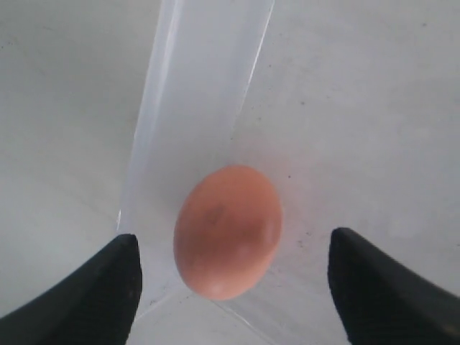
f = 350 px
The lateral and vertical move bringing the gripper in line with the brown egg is 0.2 centimeters to the left and 0.3 centimeters up.
